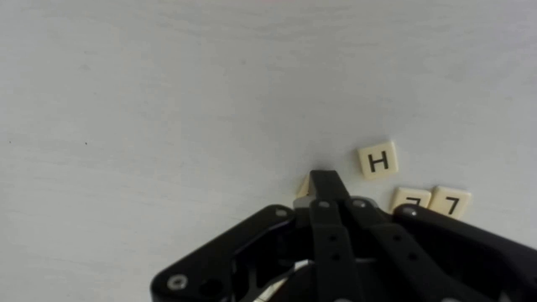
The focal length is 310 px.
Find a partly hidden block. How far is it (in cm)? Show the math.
Pixel: (413, 196)
Opposite edges: (392, 199), (429, 199)
Size in the image = 429 − 392 = 37 px
Actual size ≈ 2.0 cm
Distance = focal length × actual size ÷ size in the image = 310 × 2.0 ÷ 37 = 16.8 cm
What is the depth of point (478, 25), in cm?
13.6
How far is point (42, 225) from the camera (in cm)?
20.7
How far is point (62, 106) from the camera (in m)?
0.167
